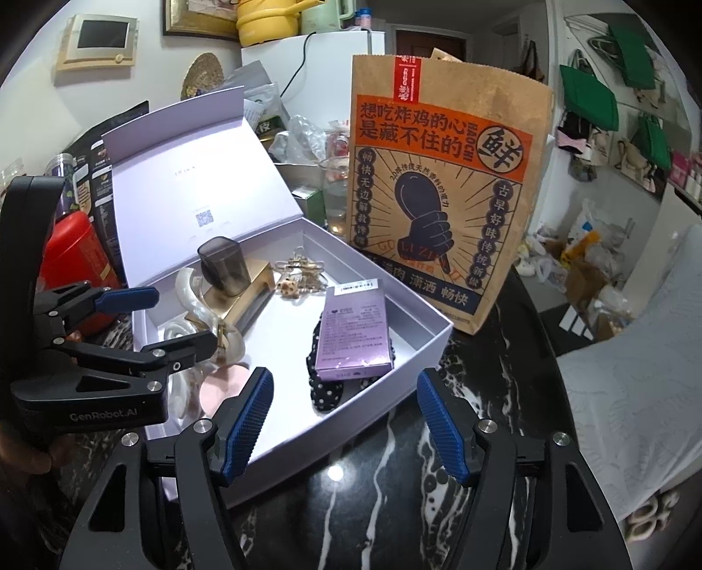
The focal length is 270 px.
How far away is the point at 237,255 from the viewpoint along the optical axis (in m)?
0.218

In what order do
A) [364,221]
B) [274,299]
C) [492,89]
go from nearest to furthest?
1. [492,89]
2. [364,221]
3. [274,299]

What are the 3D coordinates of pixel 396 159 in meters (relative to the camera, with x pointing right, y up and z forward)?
(0.041, 0.112, 0.193)

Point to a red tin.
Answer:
(74, 259)

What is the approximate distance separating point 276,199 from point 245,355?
7.42 inches

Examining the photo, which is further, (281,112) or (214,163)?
(281,112)

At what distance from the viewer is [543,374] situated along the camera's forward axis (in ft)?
0.670

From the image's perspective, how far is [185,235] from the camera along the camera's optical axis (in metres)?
0.258

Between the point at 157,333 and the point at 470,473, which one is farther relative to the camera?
the point at 157,333

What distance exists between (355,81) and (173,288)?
26.9 centimetres

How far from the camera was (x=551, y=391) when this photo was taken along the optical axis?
190mm

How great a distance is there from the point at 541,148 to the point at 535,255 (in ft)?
5.930

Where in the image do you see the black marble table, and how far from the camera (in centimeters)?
(394, 504), 14.2 centimeters

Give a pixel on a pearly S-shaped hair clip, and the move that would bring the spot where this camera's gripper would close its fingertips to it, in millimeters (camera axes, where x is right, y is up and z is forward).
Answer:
[188, 284], offset (-132, 49, 69)

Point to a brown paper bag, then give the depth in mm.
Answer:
(439, 210), 198 mm

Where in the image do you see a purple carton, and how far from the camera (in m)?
(356, 338), 0.187 m

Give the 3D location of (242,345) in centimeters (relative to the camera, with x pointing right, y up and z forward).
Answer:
(-8.4, -3.8, 20.8)

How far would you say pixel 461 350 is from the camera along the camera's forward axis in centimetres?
23.4

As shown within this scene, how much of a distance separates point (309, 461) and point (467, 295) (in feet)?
0.616

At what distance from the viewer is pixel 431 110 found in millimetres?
152

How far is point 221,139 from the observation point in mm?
308

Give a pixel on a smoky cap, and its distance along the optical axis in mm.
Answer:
(228, 269), 214 mm

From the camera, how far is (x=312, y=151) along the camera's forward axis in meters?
0.386
